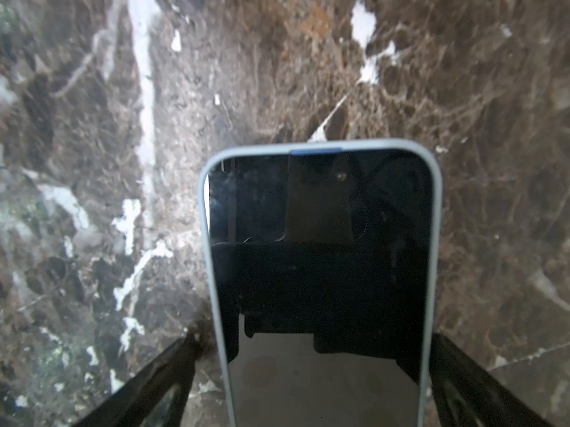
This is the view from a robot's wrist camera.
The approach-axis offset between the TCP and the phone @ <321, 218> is 1.0 cm.
